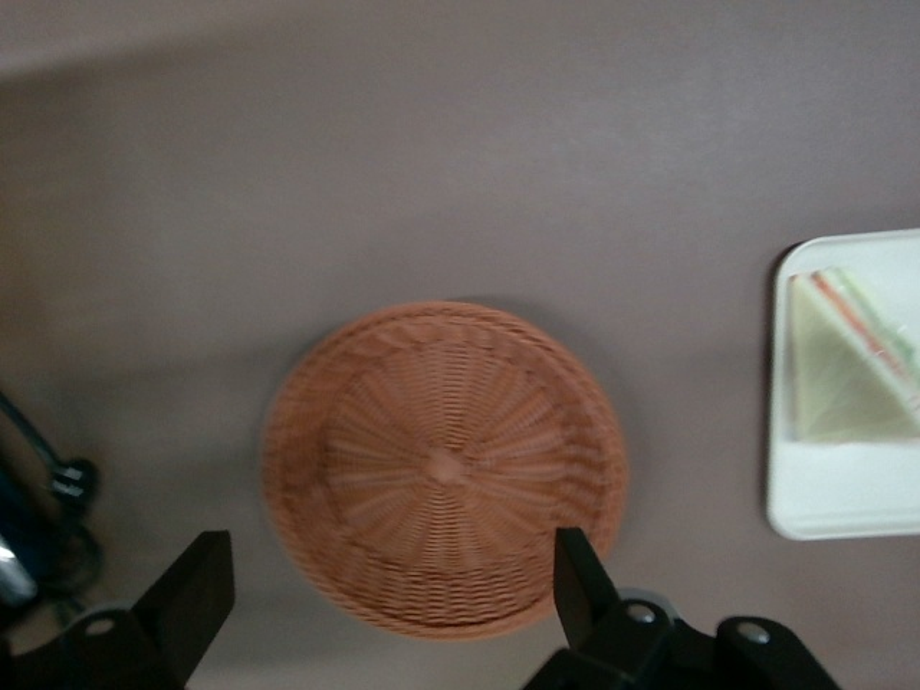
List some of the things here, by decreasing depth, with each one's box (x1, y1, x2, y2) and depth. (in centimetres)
1. round wicker basket: [263, 302, 627, 640]; 49.1 cm
2. white rectangular tray: [768, 230, 920, 539]; 49.0 cm
3. sandwich: [789, 267, 920, 443]; 46.7 cm

